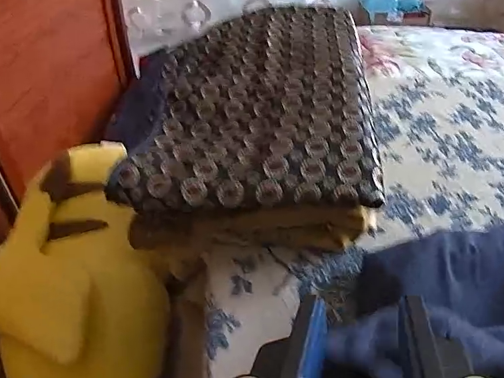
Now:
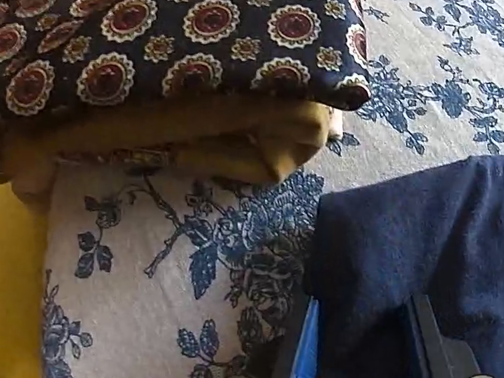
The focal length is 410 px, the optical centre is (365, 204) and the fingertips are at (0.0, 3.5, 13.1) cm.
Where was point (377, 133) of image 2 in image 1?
[395, 226]
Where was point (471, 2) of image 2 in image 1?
[456, 141]
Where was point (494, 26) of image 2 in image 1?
[471, 156]
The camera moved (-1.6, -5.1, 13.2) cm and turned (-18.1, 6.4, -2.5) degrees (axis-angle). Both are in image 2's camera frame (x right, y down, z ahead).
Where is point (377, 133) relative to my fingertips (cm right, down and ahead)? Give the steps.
Same point in image 1: (395, 226)
Lens distortion: small
Without the rotation = (395, 226) rotated by (18.1, -6.4, 2.5) degrees = (351, 94)
Disparity in y = 94 - 133 = -39 px
Pixels from centre = 94 - 204 = -110 px
Depth = (focal length × move down - pixels from centre × move ahead) / disparity = (410 × (-5.1) - (-110) × 13.2) / (-39) = (-2091 - (-1452)) / (-39) = -639 / (-39) = 16.4 cm
Right of the camera = (x - centre x) × depth / focal length = (377 - 365) × 16.4 / 410 = 0.5 cm
Down from the camera = (y - centre y) × depth / focal length = (133 - 204) × 16.4 / 410 = -2.8 cm
From the fingertips = (right, down, depth) - fingertips = (0.5, -2.8, 16.4) - (0.0, 3.5, 13.1) = (0.5, -6.3, 3.3) cm
Between the fingers? no
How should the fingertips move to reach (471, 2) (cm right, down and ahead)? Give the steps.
Same point in image 1: (456, 141)
Lens distortion: too large to triangulate
Depth by eye ≈ 24.0 cm
Right of the camera ≈ 6.9 cm
Down from the camera ≈ -13.3 cm
From the fingertips = (right, down, depth) - fingertips = (6.9, -13.3, 24.0) - (0.0, 3.5, 13.1) = (6.9, -16.8, 10.9) cm
Between the fingers? no
